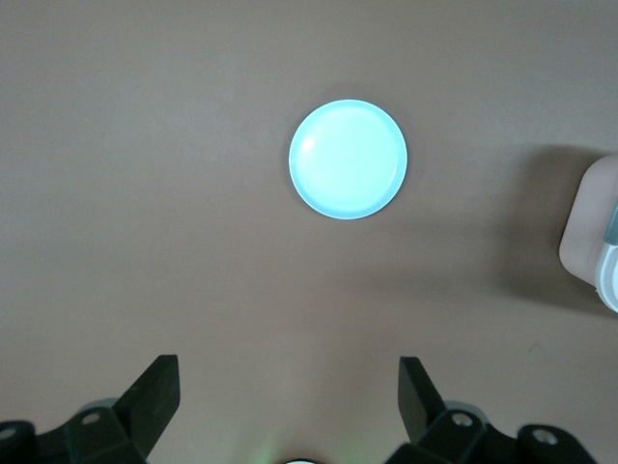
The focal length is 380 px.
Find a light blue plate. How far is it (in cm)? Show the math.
Position in the image: (349, 154)
Endpoints: (289, 159), (407, 159)
Apparent size = 407 - 289 = 118 px
True size: about 18.6 cm
Depth = focal length * true size / apparent size = 380 * 18.6 / 118 = 59.9 cm
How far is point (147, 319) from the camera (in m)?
0.676
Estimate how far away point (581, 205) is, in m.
0.560
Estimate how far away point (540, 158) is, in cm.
58.9
